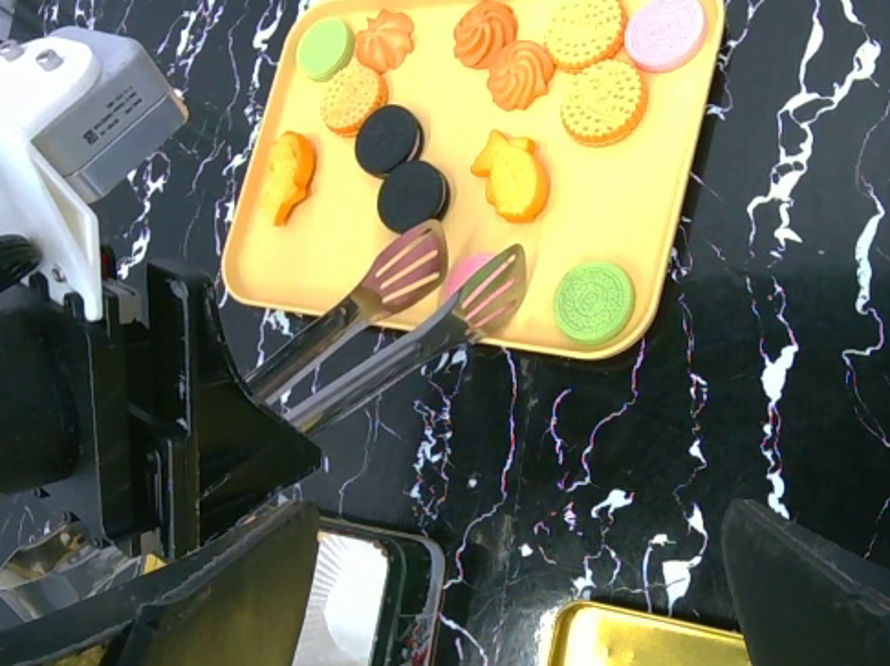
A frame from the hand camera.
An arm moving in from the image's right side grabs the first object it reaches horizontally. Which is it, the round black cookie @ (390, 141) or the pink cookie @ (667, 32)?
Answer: the pink cookie
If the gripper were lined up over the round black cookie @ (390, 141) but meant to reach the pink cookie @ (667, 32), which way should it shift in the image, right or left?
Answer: right
